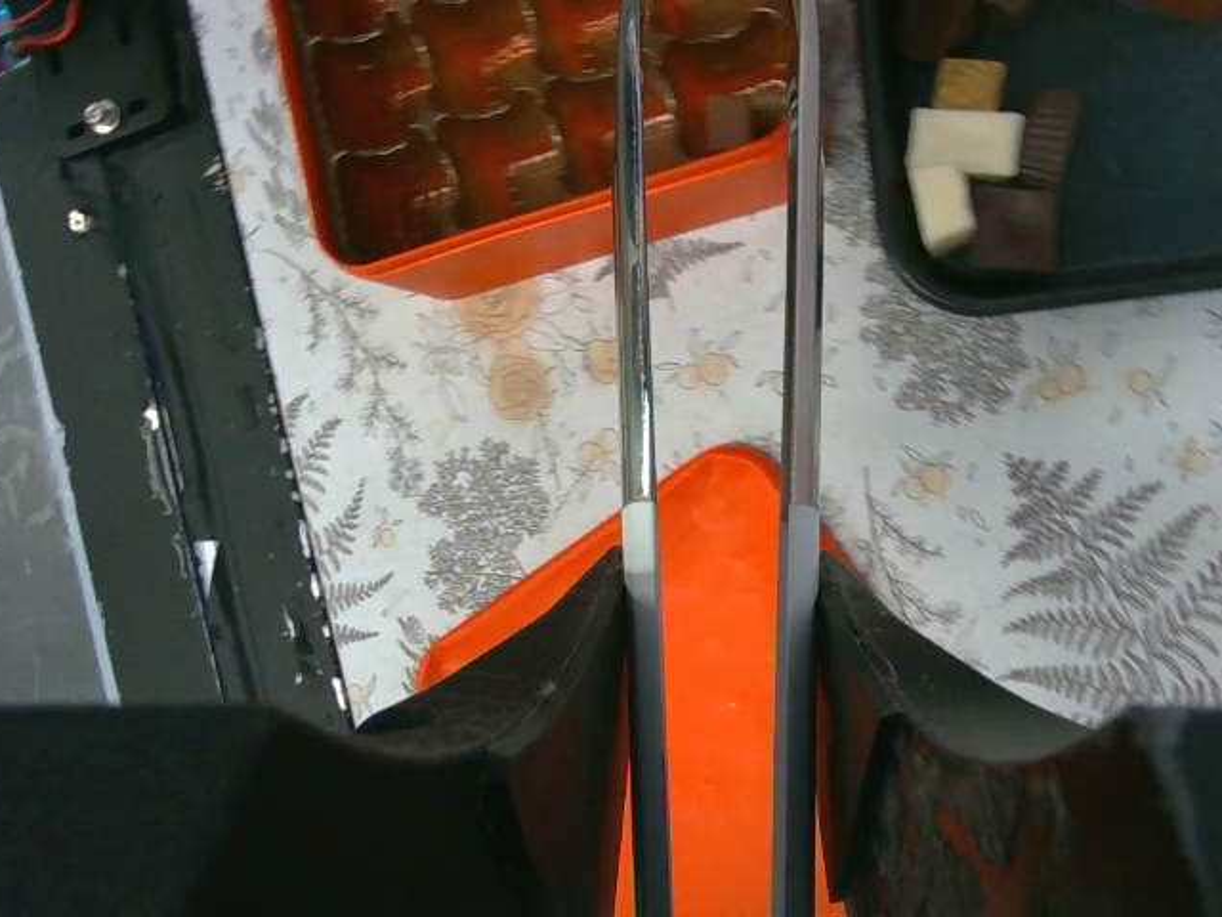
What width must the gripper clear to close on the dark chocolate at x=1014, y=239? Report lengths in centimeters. 2.6cm
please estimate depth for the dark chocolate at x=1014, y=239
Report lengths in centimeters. It's roughly 28.0cm from the lens.
